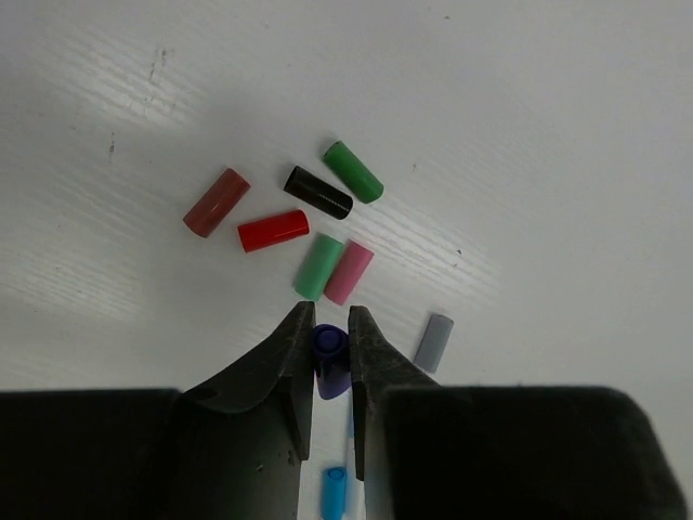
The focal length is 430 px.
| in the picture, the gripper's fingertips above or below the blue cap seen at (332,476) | above |
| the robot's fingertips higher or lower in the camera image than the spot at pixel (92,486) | higher |
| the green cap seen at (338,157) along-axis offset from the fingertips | 7.3 cm |
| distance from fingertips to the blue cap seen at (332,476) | 13.2 cm |
